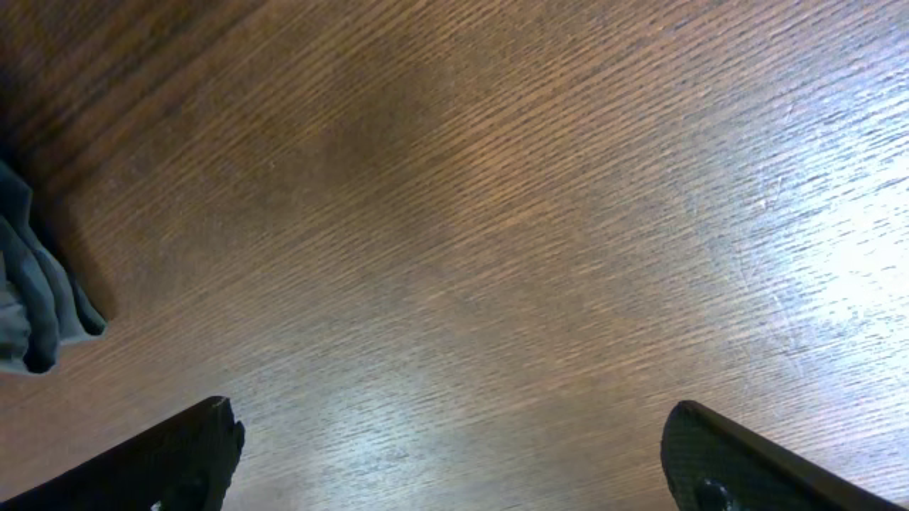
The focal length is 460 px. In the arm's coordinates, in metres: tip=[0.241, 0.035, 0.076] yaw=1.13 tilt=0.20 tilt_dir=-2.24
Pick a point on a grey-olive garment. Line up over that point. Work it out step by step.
Grey-olive garment: at (43, 295)
Spot straight below the gripper: (497, 258)
Error right in the picture ≈ -0.215 m
Error up in the picture ≈ -0.033 m
Picture right, in the arm's axes = (cos(yaw), sin(yaw)) = (cos(1.13), sin(1.13)) = (0.427, 0.904)
Picture up, in the arm's axes = (-sin(yaw), cos(yaw)) = (-0.904, 0.427)
Move = error right · picture right + error up · picture up = -0.215 · (0.427, 0.904) + (-0.033) · (-0.904, 0.427) = (-0.062, -0.208) m
Target = tip + move = (0.241, 0.035) + (-0.062, -0.208) = (0.179, -0.173) m
Distance to move = √((-0.062)² + (-0.208)²) = 0.217 m
Lined up before the move (within 0.02 m)? 0.217 ≥ 0.02, so no
